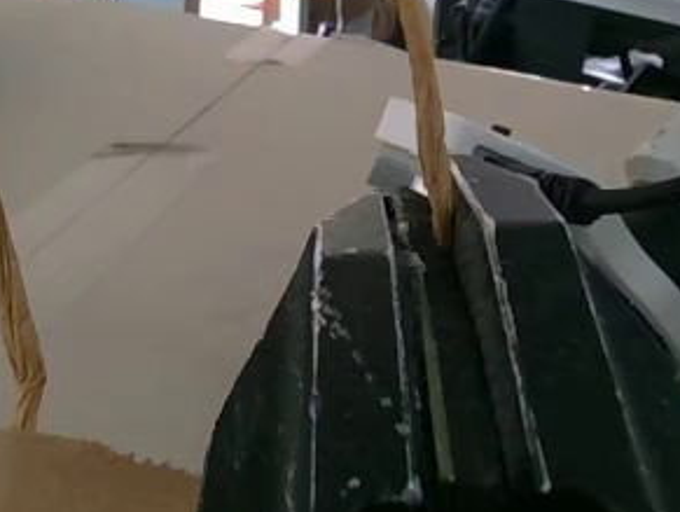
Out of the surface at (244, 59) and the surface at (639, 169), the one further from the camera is the surface at (244, 59).
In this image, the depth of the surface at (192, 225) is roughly 43.4 cm.
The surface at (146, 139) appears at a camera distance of 51.2 cm.
